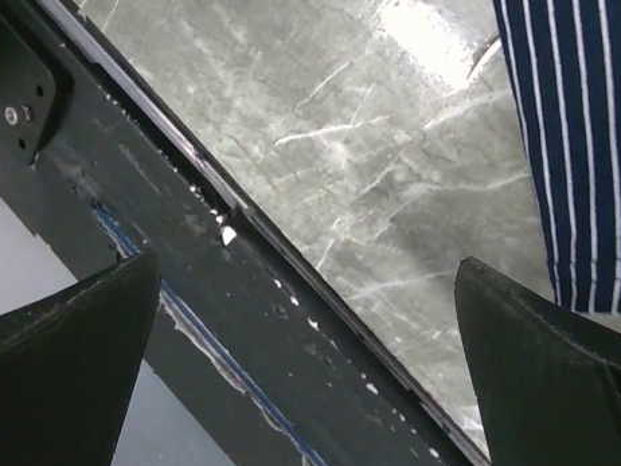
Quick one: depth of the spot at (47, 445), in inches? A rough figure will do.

4in.

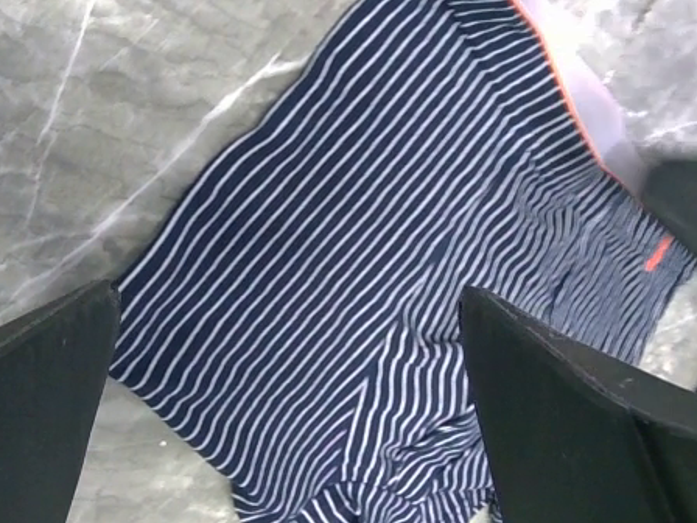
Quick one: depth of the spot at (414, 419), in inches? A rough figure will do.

12in.

